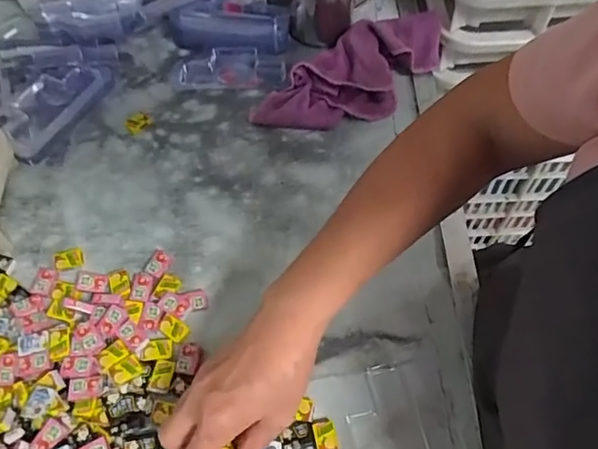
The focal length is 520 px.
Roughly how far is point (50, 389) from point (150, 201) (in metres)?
0.202

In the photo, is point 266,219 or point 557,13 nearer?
point 266,219

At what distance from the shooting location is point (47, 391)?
40.8 centimetres

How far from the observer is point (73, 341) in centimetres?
43.5

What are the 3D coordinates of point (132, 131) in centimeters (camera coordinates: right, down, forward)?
(-18.7, -10.5, 57.7)

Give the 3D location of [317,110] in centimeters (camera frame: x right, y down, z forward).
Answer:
(2.0, -12.4, 56.9)

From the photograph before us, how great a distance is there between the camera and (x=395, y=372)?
0.434 meters

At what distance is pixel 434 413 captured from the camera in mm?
422

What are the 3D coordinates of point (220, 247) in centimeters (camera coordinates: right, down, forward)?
(-7.7, 2.2, 50.1)

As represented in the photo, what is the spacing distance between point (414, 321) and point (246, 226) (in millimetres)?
182

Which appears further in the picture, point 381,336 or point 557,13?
point 557,13

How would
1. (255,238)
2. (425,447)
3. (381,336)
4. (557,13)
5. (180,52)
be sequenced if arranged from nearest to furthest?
1. (425,447)
2. (381,336)
3. (255,238)
4. (557,13)
5. (180,52)

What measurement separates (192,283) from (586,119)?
337 mm

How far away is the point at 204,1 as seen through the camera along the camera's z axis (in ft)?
2.099

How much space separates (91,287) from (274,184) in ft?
0.666

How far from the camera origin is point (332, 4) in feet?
1.994

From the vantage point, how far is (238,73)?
0.645 metres

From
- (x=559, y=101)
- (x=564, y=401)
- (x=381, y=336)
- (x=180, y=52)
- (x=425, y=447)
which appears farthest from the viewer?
(x=180, y=52)

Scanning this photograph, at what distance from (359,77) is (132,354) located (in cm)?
37.4

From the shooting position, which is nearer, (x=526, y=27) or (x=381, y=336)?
(x=381, y=336)

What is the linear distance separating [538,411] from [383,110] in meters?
0.375

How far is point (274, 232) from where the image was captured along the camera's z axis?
0.511m

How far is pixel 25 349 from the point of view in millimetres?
433
